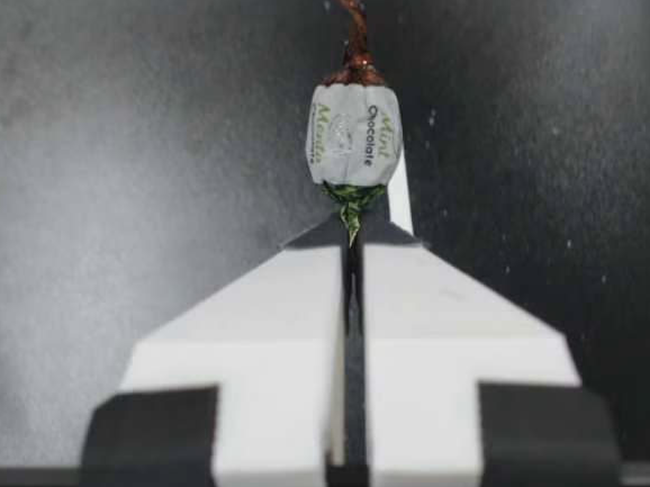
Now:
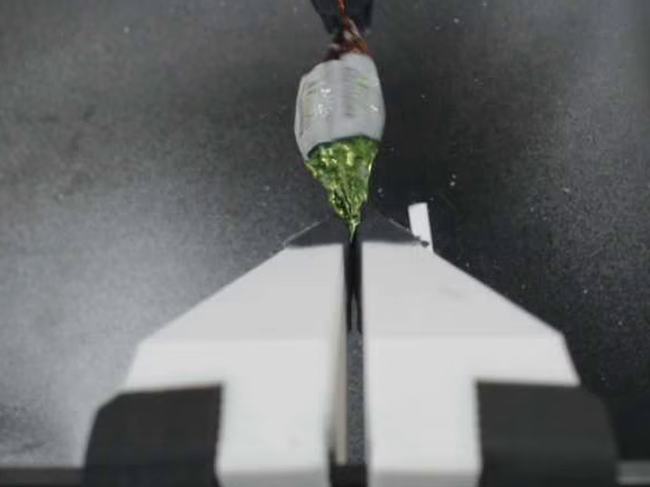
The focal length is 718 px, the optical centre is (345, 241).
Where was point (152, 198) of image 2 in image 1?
[101, 131]
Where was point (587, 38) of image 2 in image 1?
out of view
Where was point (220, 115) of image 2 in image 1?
[175, 36]
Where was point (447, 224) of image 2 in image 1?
[424, 166]
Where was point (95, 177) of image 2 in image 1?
[36, 106]
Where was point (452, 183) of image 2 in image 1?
[431, 121]
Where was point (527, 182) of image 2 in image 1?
[513, 121]
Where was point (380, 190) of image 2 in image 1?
hidden
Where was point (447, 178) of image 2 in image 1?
[425, 115]
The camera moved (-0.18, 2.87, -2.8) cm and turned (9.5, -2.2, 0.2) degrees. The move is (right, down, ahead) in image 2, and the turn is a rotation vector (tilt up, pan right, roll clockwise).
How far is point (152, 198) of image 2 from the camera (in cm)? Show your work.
Match in image 1: (101, 131)
Lens distortion: small
Corrected for the turn = (101, 131) rotated by (-9.5, 2.2, -0.2) degrees = (134, 252)
Shift in y = 252 - 198 = 54 px
Pixels from centre = 252 - 241 = 11 px
Depth = (focal length * move down - pixels from centre * move ahead) / shift = (718 * 2.87 - 11 * (-2.8)) / 54 = (2060.66 - (-30.8)) / 54 = 2091.46 / 54 = 38.7 cm
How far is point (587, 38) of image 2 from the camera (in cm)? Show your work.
Match in image 1: out of view, so can't triangulate
Estimated depth ~ 38.3 cm
